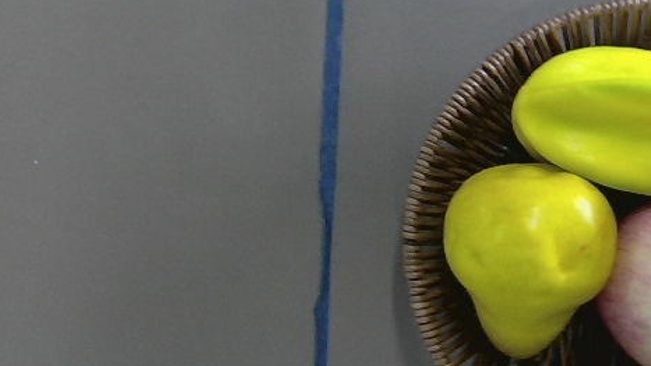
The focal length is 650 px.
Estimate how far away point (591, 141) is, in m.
0.281
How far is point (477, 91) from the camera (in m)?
0.317
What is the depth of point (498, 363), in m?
0.317
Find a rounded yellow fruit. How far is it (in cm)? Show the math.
Position in the image: (530, 228)
Endpoints: (492, 168), (572, 314)
Size in pixels = √((572 - 492)² + (314 - 168)²) = 166 px
True size ≈ 7.0 cm
Depth = focal length × true size / size in pixels = 650 × 7.0 / 166 = 27.4 cm
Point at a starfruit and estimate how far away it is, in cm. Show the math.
Position in the image: (639, 120)
Endpoints: (621, 188), (640, 49)
Size in pixels = √((640 - 621)² + (188 - 49)²) = 140 px
True size ≈ 6.5 cm
Depth = focal length × true size / size in pixels = 650 × 6.5 / 140 = 30.2 cm
